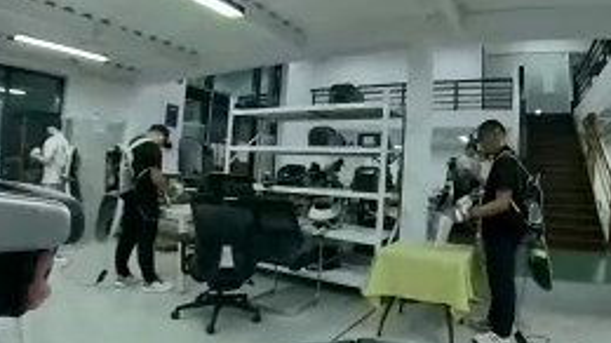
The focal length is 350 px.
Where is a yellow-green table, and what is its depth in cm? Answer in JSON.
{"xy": [419, 278], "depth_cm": 239.9}
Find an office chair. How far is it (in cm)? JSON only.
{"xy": [222, 247], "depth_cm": 248.8}
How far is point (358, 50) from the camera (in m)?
4.25
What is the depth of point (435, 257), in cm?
242.6
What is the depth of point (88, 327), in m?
2.10
